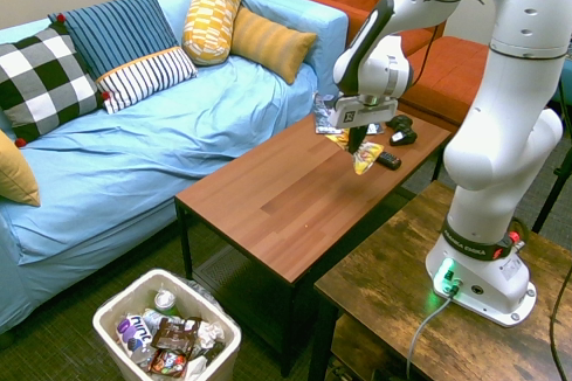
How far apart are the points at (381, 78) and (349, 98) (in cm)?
15.3
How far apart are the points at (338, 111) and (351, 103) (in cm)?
3.9
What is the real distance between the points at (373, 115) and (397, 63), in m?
0.216
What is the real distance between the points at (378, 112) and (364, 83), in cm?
22.4
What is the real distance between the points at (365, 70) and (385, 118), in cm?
27.9
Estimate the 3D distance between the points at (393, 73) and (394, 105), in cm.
22.6
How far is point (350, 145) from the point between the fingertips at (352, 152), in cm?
2.6
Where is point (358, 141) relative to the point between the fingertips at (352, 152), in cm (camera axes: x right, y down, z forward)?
1.1, -2.9, -2.8
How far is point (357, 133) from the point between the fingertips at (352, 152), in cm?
7.0
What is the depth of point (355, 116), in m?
1.191
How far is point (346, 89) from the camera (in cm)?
103.3
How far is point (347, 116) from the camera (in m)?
1.178
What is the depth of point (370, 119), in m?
1.226
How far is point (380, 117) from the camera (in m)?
1.242
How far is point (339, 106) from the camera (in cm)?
115.6
